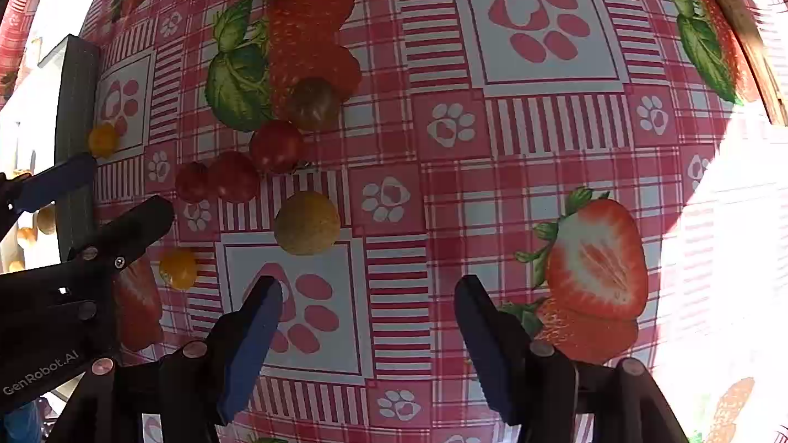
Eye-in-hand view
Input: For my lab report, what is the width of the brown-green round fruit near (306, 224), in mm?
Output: 25
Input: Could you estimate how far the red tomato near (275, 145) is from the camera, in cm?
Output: 12.9
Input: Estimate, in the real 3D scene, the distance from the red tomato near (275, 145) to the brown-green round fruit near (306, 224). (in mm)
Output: 34
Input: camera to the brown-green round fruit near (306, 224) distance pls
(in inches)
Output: 4.8
